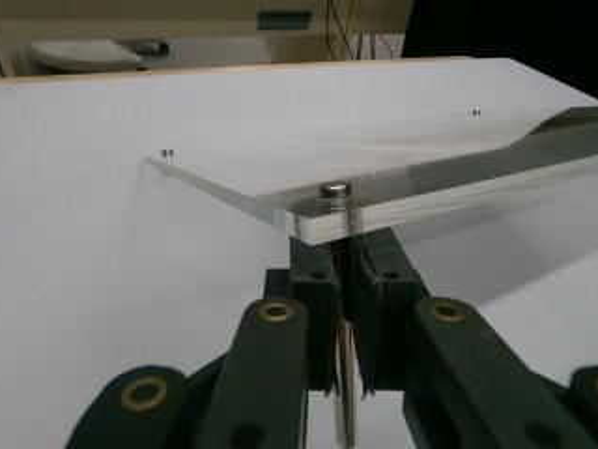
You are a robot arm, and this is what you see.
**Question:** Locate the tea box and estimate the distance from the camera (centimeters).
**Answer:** I can't find the tea box in this picture.

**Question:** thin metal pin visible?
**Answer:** yes

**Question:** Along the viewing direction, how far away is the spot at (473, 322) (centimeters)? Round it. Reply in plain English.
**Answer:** The spot at (473, 322) is at a depth of 7 cm.

